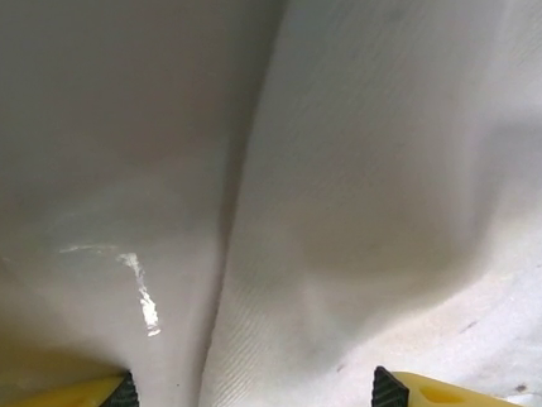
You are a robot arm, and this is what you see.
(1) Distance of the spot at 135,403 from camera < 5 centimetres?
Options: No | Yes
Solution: No
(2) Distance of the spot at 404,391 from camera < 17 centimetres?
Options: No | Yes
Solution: Yes
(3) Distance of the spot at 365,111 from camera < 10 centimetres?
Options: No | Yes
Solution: Yes
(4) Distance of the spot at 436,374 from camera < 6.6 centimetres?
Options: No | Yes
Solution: No
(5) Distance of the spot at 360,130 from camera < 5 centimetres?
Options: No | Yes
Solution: No
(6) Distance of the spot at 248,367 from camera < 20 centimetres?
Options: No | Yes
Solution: Yes
